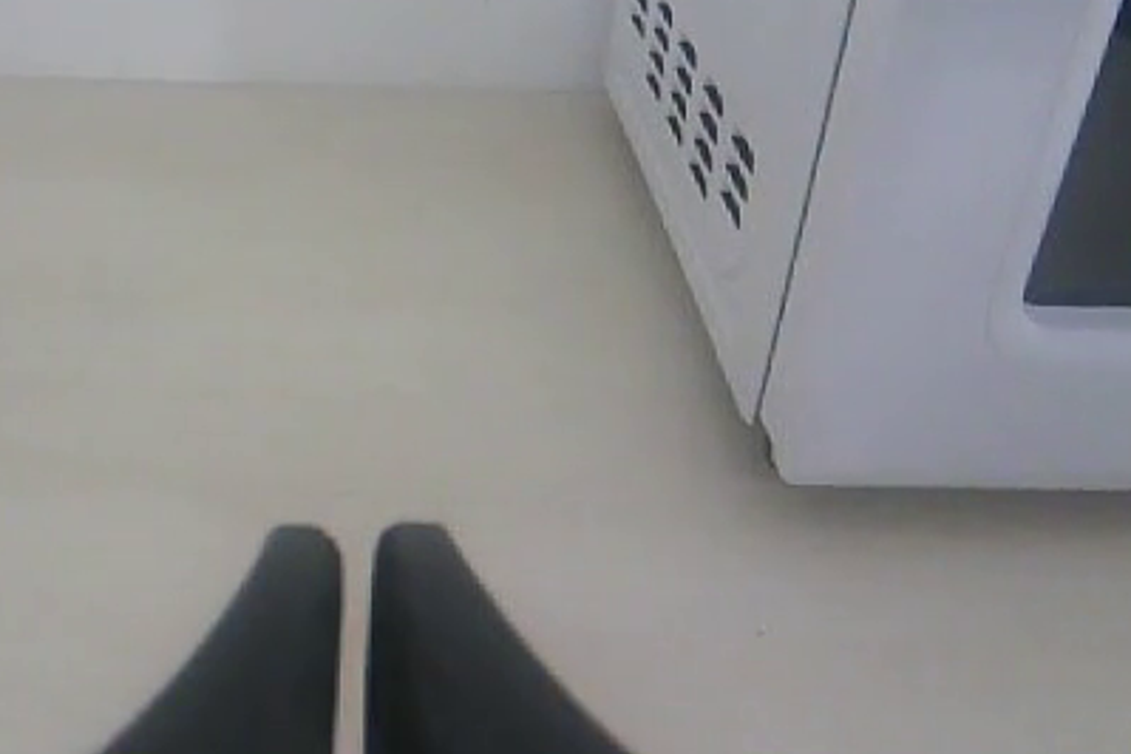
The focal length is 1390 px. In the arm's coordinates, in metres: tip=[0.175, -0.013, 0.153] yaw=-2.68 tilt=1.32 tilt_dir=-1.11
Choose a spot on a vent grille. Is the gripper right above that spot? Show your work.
Vent grille: pixel (693, 109)
Where the gripper would land: below the image
Offset right in the image ≈ 0.111 m
Offset up in the image ≈ 0.360 m
Image right, in the arm's axes = (cos(yaw), sin(yaw)) = (cos(-2.68), sin(-2.68)) = (-0.895, -0.445)
Image up, in the arm's axes = (-sin(yaw), cos(yaw)) = (0.445, -0.895)
Move = offset right * image right + offset up * image up = 0.111 * (-0.895, -0.445) + 0.360 * (0.445, -0.895) = (0.061, -0.372) m
New position = tip + move = (0.175, -0.013) + (0.061, -0.372) = (0.236, -0.385) m
Distance to move = sqrt(0.061^2 + (-0.372)^2) = 0.377 m
Lined up (within 0.02 m)? 0.377 >= 0.02, so no
